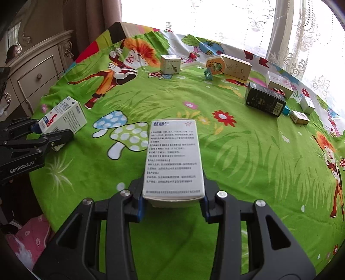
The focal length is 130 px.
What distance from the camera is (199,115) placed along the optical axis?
0.197 m

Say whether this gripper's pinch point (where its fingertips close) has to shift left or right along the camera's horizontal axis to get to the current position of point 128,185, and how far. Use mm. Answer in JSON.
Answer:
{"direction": "left", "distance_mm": 46}

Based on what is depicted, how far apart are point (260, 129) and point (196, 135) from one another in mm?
147

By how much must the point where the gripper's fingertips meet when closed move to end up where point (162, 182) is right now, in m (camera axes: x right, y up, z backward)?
(-0.009, 0.006, 0.049)

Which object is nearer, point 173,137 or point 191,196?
point 191,196

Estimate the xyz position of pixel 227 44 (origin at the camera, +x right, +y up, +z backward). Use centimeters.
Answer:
(20.0, 33.5, -38.7)

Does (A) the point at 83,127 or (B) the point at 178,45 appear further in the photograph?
(B) the point at 178,45

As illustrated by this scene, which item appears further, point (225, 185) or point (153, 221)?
point (225, 185)

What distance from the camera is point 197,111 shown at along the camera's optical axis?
203 mm

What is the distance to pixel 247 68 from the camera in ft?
0.982

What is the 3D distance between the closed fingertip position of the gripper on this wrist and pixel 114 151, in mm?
73

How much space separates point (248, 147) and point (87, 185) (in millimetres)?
202

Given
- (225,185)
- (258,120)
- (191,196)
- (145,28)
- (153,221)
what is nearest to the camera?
(191,196)

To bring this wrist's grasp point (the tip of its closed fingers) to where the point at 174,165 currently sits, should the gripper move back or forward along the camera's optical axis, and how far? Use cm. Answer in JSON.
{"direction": "back", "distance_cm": 4.1}

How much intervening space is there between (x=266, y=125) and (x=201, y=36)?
449mm

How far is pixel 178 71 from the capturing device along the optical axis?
0.305 m

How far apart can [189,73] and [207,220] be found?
324 millimetres

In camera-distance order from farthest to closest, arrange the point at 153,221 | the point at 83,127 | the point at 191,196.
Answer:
the point at 83,127 → the point at 153,221 → the point at 191,196

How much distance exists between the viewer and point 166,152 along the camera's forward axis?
9.4cm

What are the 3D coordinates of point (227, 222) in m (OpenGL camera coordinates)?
(0.026, -0.044, -0.052)

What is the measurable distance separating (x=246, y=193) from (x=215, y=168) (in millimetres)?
46

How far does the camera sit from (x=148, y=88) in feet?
0.814

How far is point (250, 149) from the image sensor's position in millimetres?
156

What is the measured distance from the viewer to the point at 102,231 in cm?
8.3

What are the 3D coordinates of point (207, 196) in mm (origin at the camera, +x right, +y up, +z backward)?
(21, -39, -75)

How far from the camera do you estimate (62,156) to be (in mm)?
133

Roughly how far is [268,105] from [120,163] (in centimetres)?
26.9
